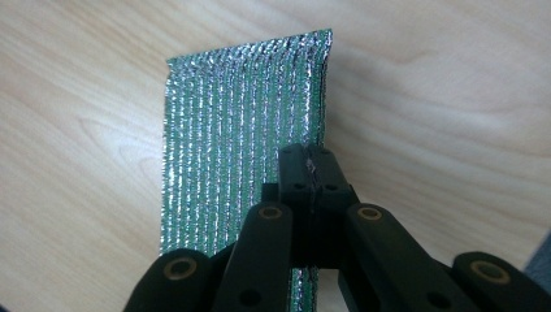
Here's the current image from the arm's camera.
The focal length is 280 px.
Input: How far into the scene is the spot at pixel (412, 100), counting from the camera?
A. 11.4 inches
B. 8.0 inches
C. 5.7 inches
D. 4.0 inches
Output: C
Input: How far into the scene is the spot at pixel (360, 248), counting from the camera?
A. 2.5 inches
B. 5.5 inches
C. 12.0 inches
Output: A
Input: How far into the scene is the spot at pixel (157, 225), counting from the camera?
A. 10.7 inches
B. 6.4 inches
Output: B
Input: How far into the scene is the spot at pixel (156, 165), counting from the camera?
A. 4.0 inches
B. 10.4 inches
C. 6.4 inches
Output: C
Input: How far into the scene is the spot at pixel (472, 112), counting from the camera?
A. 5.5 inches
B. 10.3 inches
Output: A
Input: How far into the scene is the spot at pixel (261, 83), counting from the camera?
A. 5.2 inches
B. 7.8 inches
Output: A
